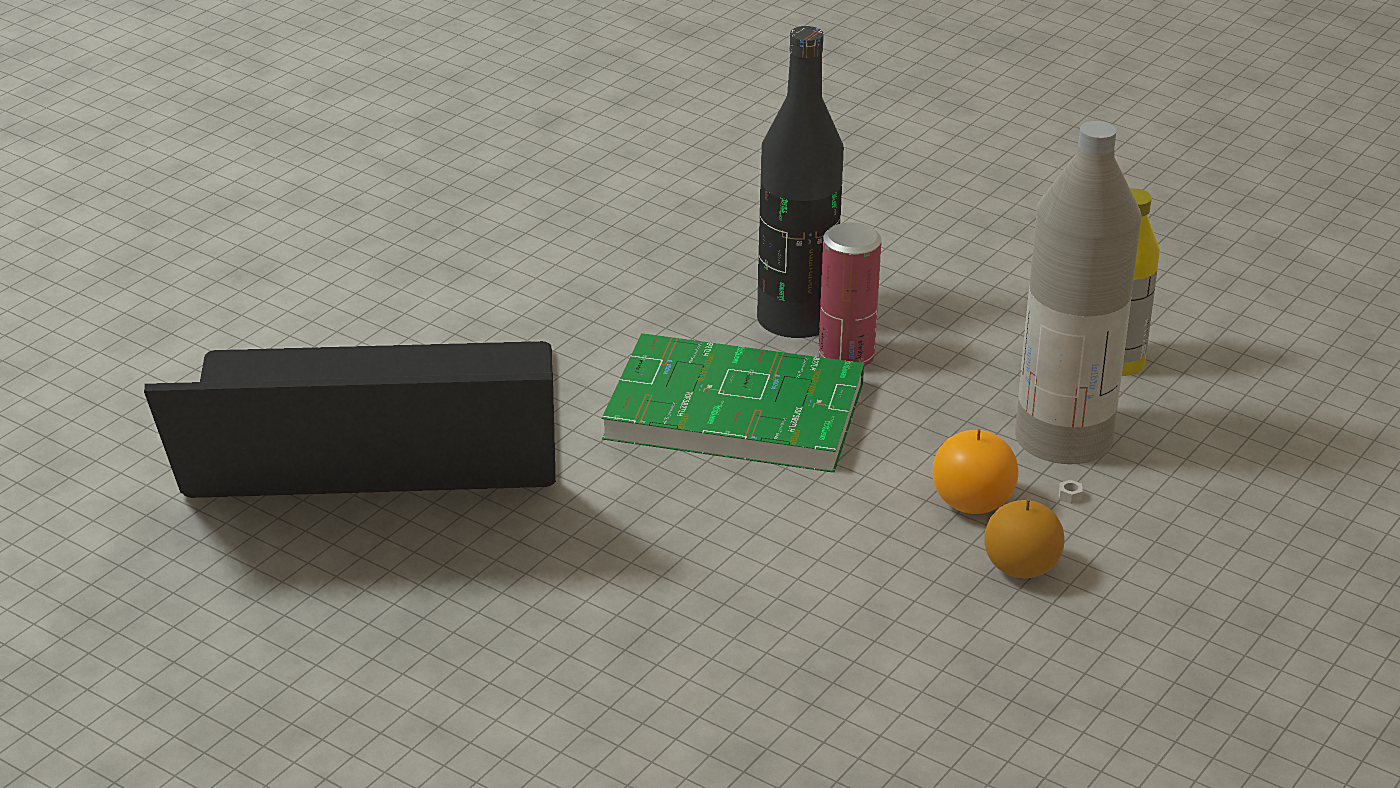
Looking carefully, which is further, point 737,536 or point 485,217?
point 485,217

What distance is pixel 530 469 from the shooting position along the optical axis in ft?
7.036

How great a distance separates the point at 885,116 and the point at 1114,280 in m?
0.692

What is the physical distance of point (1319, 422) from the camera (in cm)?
227.0

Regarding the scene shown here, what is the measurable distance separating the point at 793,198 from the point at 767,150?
50mm

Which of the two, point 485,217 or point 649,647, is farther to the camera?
point 485,217

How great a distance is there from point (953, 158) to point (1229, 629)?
804 millimetres

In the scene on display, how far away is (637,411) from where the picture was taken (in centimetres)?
223.3

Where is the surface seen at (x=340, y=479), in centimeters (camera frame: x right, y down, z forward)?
(-30.8, 7.3, 214.3)

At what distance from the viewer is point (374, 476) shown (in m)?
2.141

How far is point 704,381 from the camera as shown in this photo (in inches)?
89.52

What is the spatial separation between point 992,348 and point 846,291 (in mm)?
175

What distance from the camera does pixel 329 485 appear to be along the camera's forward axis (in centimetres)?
215.3

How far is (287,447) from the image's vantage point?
207.9 cm

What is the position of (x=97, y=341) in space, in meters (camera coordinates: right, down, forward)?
(-0.570, -0.050, 2.362)

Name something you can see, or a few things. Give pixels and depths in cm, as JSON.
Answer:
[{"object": "bottle", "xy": [1078, 305], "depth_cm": 212.0}, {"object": "can", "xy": [849, 293], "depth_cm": 228.1}]

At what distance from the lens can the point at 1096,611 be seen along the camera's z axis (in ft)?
6.699

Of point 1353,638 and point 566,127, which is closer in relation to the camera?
point 1353,638
